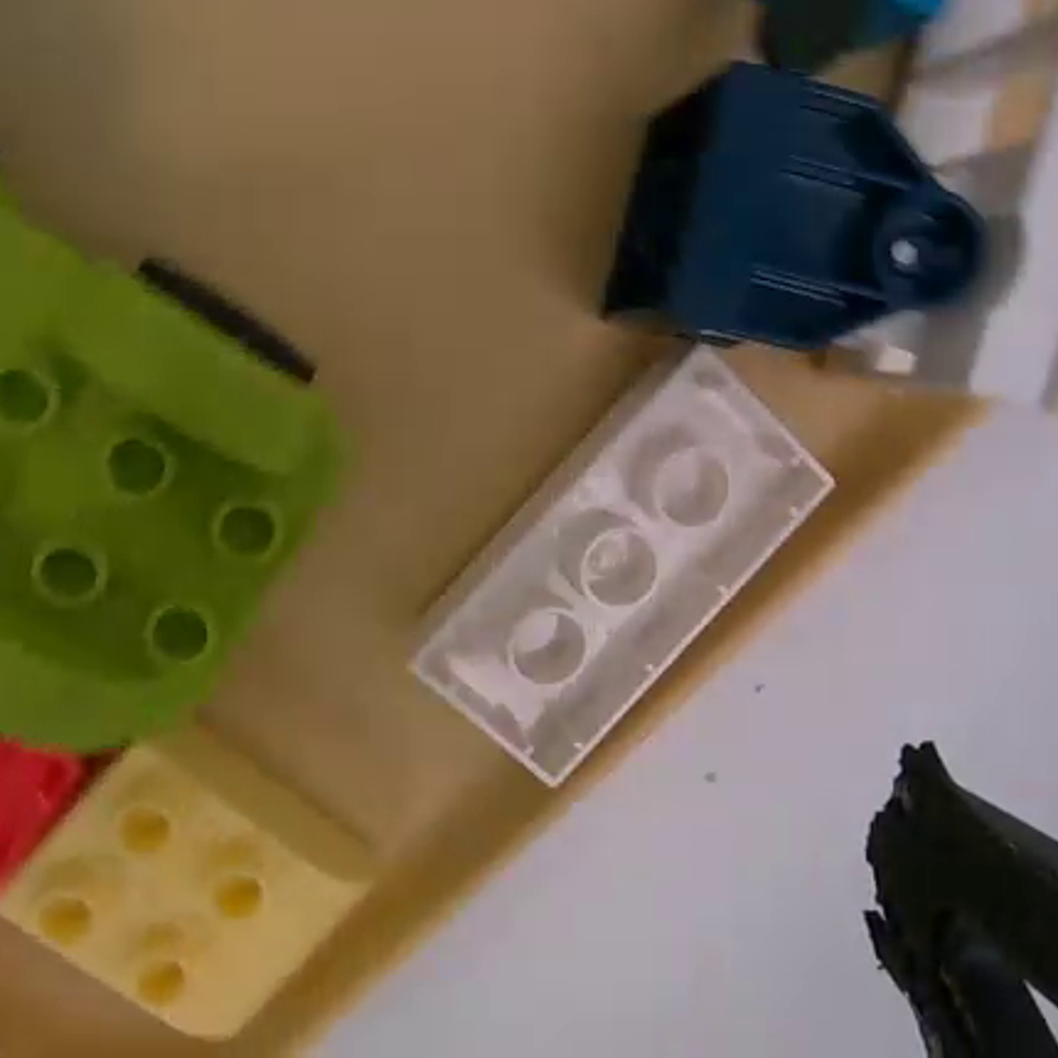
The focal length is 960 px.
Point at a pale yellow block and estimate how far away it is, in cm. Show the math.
Position in the image: (193, 879)
Edges: (79, 804), (301, 966)
Size in pixels = √((301 - 79)² + (966 - 804)²) = 275 px
Actual size ≈ 4.2 cm
Distance from the camera = focal length · actual size / size in pixels = 960 · 4.2 / 275 = 14.7 cm
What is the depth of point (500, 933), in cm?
17.0
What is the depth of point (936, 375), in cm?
12.5
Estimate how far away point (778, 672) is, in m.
0.170
